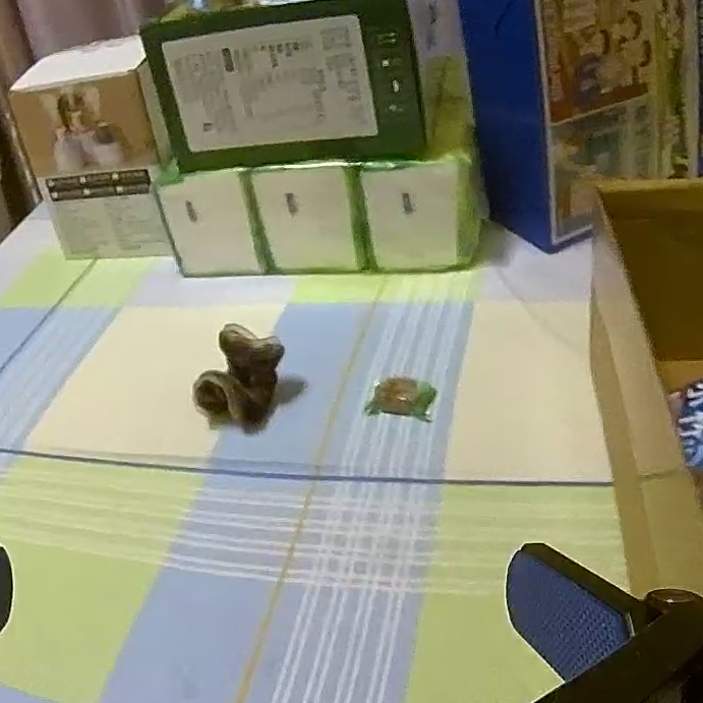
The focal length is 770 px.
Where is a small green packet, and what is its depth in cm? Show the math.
Position in the image: (402, 396)
Edge pixels: (372, 394), (434, 400)
Apparent span = sqrt((434 - 372)**2 + (400 - 394)**2) = 62 px
Physical span ~ 4.0 cm
Depth = focal length * physical span / apparent span = 770 * 4.0 / 62 = 49.7 cm
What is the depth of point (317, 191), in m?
0.57
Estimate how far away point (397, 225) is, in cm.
57.1
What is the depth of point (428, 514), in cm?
40.6
